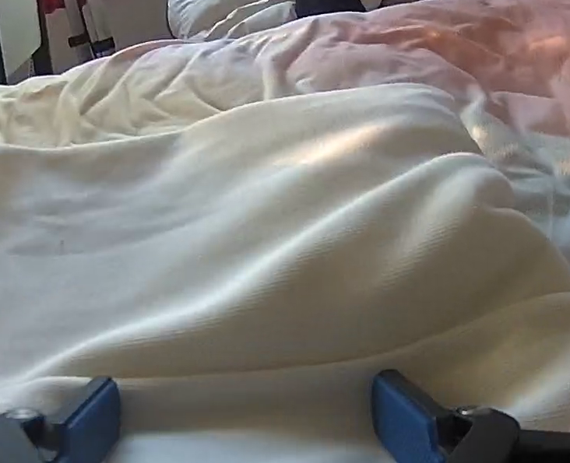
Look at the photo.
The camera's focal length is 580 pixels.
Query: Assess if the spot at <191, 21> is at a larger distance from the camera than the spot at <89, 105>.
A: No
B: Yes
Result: B
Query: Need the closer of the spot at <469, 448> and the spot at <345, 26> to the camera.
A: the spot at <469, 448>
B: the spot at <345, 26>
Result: A
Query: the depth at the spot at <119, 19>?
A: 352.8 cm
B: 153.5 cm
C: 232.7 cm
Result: B
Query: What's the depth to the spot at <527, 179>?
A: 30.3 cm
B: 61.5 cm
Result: A
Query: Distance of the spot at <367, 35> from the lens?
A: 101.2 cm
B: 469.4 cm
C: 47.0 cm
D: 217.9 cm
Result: C
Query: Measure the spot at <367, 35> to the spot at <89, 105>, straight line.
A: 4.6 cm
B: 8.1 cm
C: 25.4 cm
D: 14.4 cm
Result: C
